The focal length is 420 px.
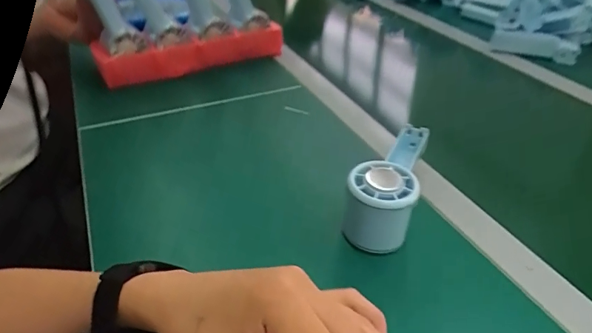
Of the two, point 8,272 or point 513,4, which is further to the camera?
point 513,4

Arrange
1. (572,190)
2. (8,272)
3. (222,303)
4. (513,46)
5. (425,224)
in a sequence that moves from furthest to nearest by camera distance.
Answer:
(572,190), (513,46), (425,224), (8,272), (222,303)

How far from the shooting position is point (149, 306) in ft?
0.734

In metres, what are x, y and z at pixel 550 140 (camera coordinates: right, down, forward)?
(0.554, -0.057, 0.913)

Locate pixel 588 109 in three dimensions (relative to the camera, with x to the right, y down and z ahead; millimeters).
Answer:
(572, -111, 818)

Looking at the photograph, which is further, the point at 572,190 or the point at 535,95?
the point at 572,190

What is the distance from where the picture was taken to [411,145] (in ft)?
1.480

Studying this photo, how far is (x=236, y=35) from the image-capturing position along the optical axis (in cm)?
64.5

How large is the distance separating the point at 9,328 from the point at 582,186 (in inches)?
43.95

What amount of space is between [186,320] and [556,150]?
38.61 inches

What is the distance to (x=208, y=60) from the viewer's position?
0.640 metres

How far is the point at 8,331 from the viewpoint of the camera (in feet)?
1.004

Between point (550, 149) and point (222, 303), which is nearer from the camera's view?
point (222, 303)

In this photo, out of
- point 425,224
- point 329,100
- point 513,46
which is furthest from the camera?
point 513,46

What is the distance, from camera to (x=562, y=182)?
1.014 m

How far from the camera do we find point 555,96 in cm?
81.7

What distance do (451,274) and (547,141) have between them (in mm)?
675

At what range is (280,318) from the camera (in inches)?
7.26

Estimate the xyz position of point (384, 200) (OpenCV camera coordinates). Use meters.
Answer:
(0.068, 0.026, 0.321)

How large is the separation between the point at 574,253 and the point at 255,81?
1003mm

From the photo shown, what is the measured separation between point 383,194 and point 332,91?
14.15 inches

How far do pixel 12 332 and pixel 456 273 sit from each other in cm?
37.3

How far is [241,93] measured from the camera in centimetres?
55.1
